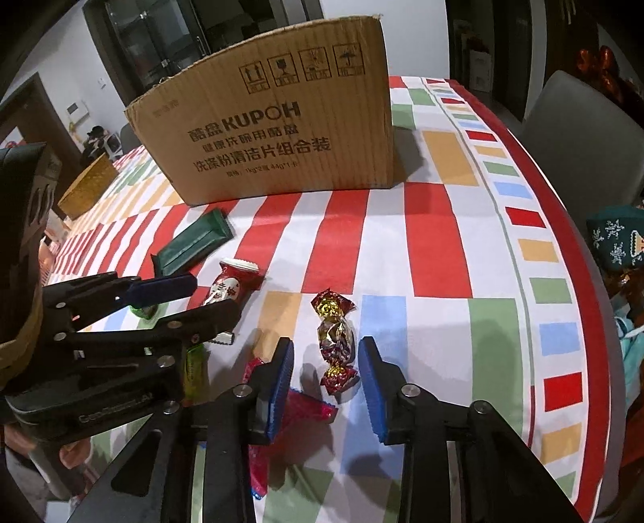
The distance from the camera to the spot at (307, 214) minus the distance to the spot at (228, 272) comes out to 38 mm.
Measured from the camera, the spot at (393, 476) is 97 mm away.
The spot at (378, 327) lies at roughly 145 mm from the camera.
The distance between the lens and the spot at (267, 95) is 134 mm.
From the viewpoint of this photo, the spot at (477, 163) is 206 mm away.
The real-world distance between the spot at (464, 145) and the spot at (477, 163) is approximately 39 mm.
In camera coordinates, the spot at (464, 145) has a depth of 226 mm.
